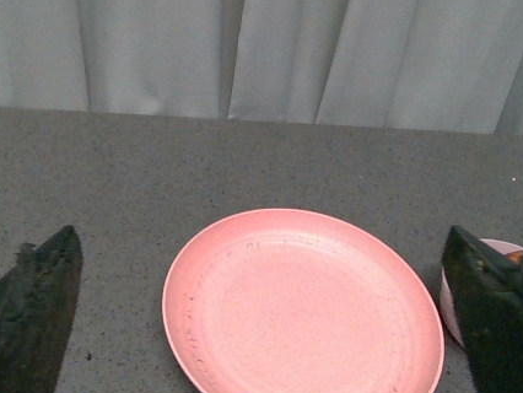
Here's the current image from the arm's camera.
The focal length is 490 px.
Depth estimate for the plate at <301, 323>, please. Measure in metres. -> 0.41 m.
left/right + up/down from the tool axis to the plate at <301, 323>
Measure in metres. -> The move is 0.07 m to the right and 0.26 m down.
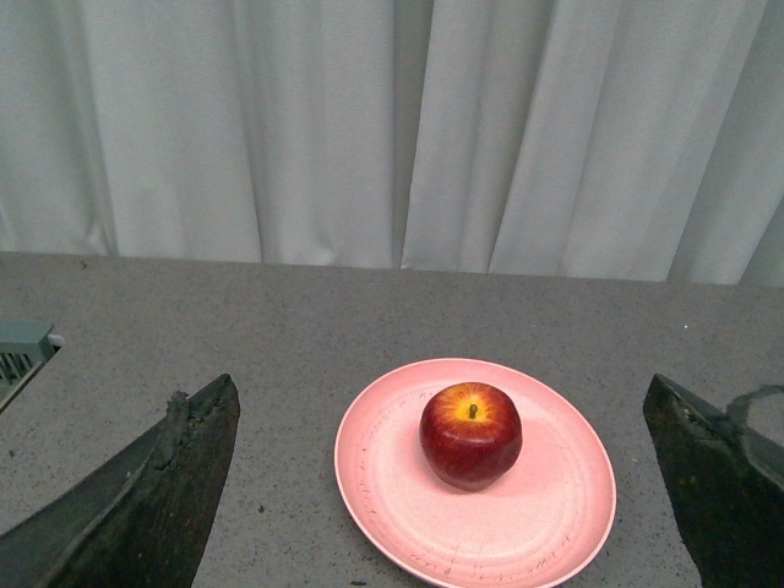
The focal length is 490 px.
Depth estimate for the apple, please. Measure in metres. -> 0.37 m.
left/right + up/down from the tool axis to the apple
Measure in metres. -> The move is 0.05 m to the right and 0.20 m down.
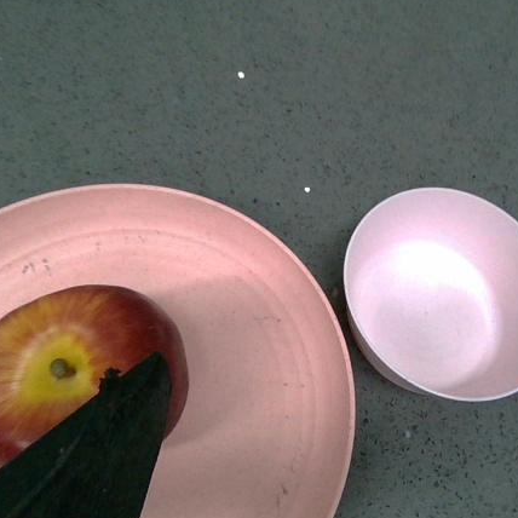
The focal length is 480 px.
Depth estimate for the bowl at <452, 286>, please. Measure in metres. -> 0.30 m.
left/right + up/down from the tool axis to the plate at <253, 465>
Measure in metres. -> The move is 0.04 m to the left and 0.13 m down.
